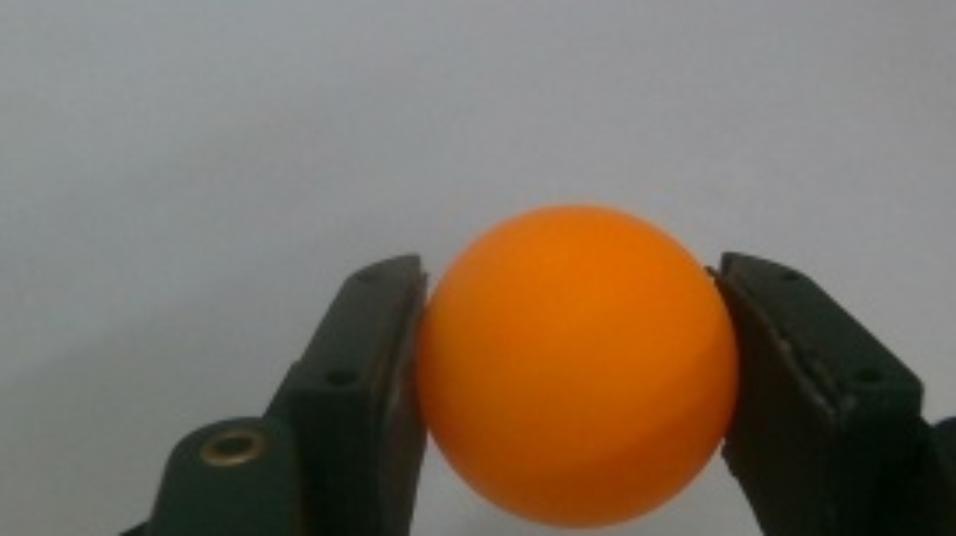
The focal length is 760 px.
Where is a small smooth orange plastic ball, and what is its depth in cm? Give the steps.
Location: (576, 355)
Edges: (418, 366), (737, 366)
Size in pixels = 737 - 418 = 319 px
Real size ≈ 3.6 cm
Distance = focal length · real size / size in pixels = 760 · 3.6 / 319 = 8.6 cm
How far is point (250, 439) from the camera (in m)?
0.069
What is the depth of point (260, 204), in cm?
20.0
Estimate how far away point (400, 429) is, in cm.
8.1
